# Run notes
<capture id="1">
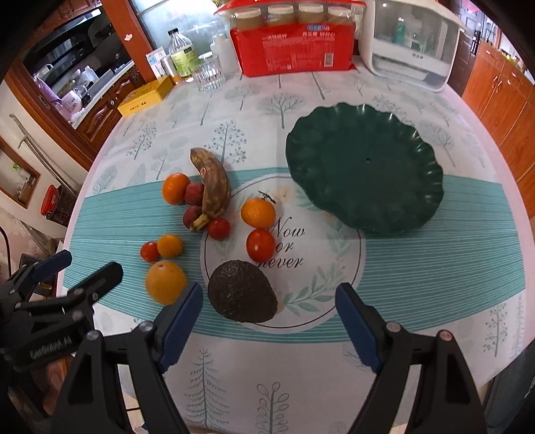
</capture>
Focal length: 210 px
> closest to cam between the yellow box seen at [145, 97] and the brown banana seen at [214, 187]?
The brown banana
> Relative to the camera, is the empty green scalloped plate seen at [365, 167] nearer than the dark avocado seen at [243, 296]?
No
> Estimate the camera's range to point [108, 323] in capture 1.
9.2 inches
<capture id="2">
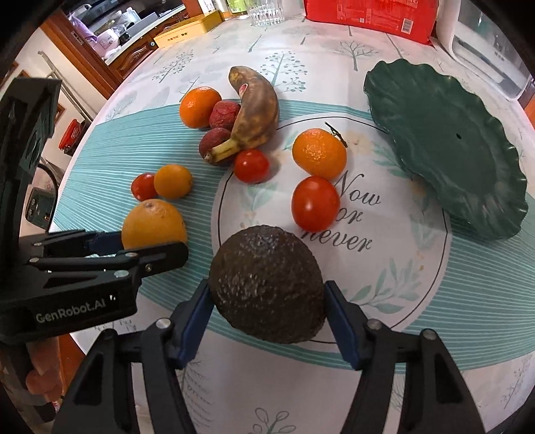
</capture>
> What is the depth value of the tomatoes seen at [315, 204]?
4.9 inches
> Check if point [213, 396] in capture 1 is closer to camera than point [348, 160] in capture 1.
Yes
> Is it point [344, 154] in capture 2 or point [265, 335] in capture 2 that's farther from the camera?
Point [344, 154] in capture 2
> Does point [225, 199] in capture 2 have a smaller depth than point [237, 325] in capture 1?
Yes
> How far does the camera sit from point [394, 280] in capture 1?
8.0 inches
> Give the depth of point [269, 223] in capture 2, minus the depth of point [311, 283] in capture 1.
-2.6 inches
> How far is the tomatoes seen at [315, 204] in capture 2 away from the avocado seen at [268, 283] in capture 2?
2.4 inches
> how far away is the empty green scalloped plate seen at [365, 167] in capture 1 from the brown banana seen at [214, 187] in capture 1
8.2 inches
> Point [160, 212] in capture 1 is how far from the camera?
11.5 inches
